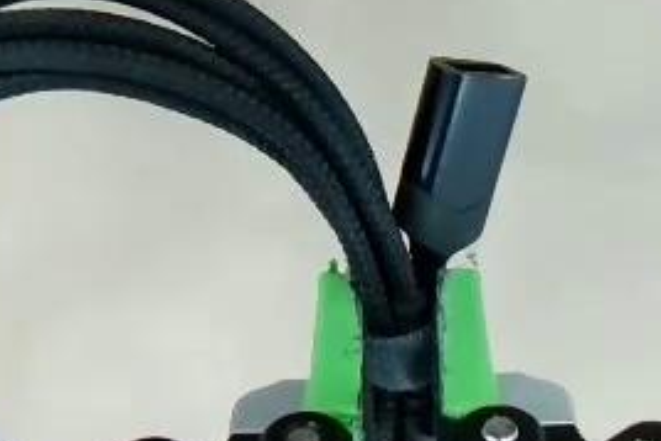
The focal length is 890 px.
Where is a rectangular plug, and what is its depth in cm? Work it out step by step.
Pixel: (459, 149)
Opposite edges: (427, 260), (480, 63)
Span in pixels = √((480 − 427)² + (260 − 63)²) = 204 px
Real span ≈ 3.3 cm
Depth = focal length × real span ÷ span in pixels = 890 × 3.3 ÷ 204 = 14.4 cm
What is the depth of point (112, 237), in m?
0.32
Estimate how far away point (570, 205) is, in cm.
30.2
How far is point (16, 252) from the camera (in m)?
0.32
